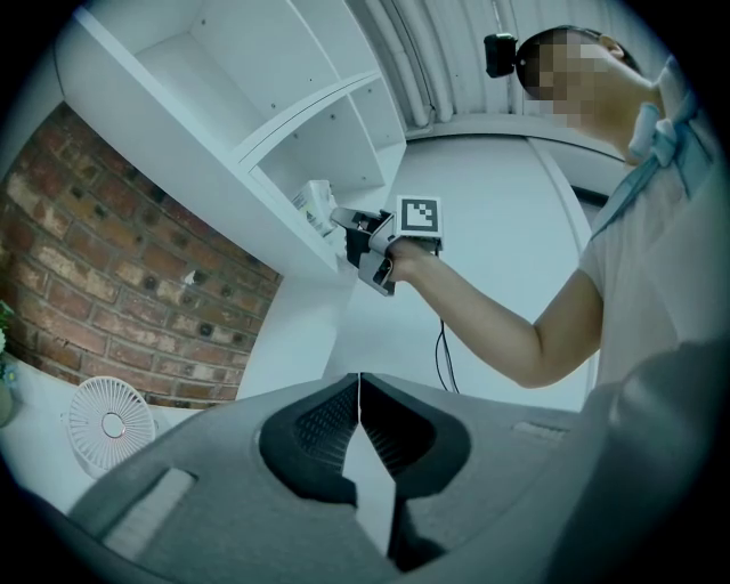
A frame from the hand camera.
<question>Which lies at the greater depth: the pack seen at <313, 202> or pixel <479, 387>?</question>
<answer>pixel <479, 387></answer>
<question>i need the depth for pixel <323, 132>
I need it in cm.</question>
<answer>roughly 34.1 cm</answer>
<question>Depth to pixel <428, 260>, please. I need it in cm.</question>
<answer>roughly 23.5 cm</answer>
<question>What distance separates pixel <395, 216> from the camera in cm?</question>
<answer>roughly 23.1 cm</answer>
